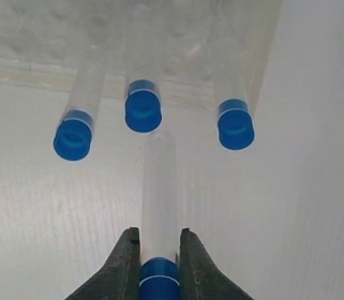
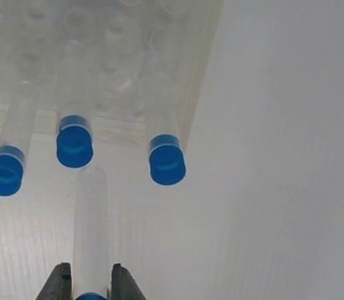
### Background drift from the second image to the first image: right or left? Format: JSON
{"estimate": "right"}

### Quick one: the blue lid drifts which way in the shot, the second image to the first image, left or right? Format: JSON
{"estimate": "right"}

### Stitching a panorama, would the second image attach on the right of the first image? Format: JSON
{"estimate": "yes"}

